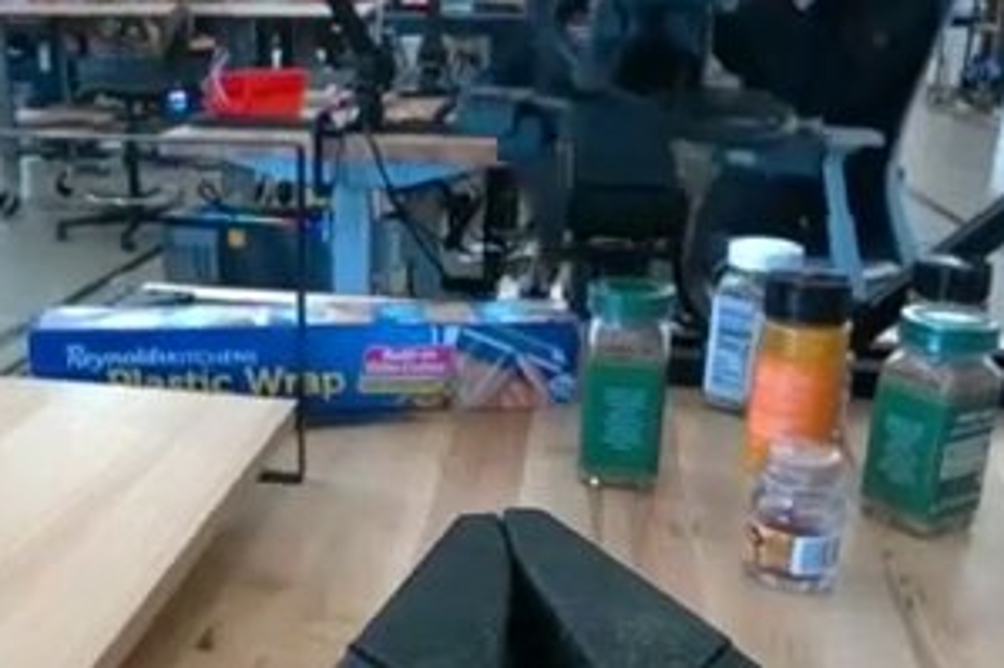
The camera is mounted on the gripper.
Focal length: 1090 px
**To nest the green-labelled spice jar at 632,300 onto the orange-filled bottle at 804,347, which horizontal direction must the green-labelled spice jar at 632,300 move as the camera sees it: left or right?**
right

**A tight bounding box around the green-labelled spice jar at 632,300 must grow to also include the green-capped jar at 938,394. Which side edge has to be pushed outward, the right or left one?**
right

**For someone behind the camera facing the same way, is the green-capped jar at 938,394 on their left-hand side?**
no

**Suppose the photo fades out column by column, beginning on the right. Is the orange-filled bottle at 804,347 gone before the middle of the picture?**
yes

